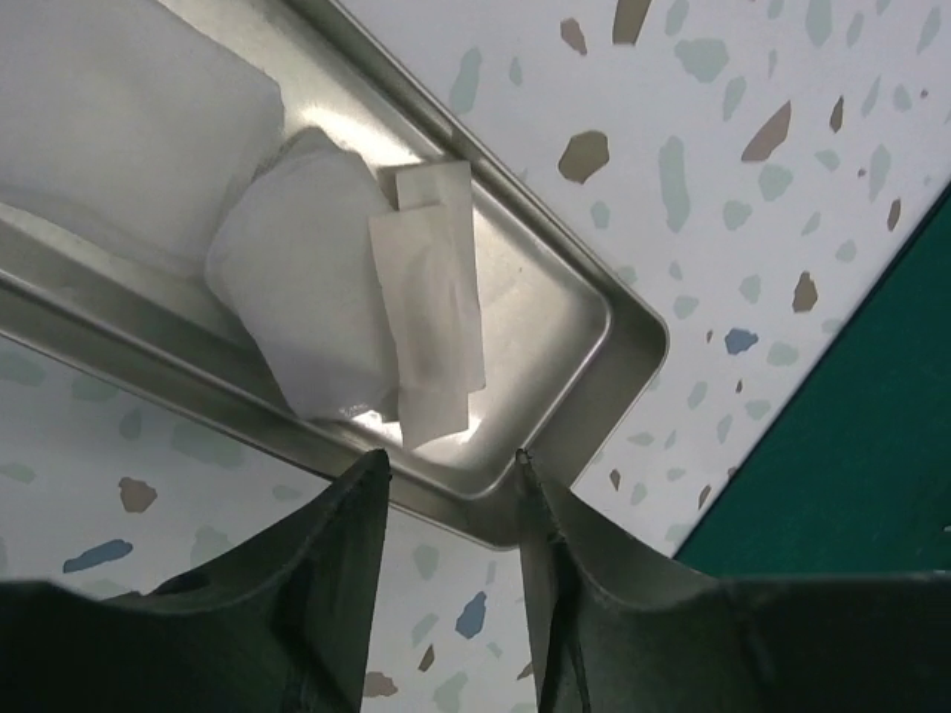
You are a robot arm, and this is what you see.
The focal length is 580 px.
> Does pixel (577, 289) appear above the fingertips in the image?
yes
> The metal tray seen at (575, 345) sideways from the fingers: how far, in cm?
4.0 right
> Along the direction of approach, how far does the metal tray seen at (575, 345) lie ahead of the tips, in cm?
5.7
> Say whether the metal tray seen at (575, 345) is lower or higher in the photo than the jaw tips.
higher
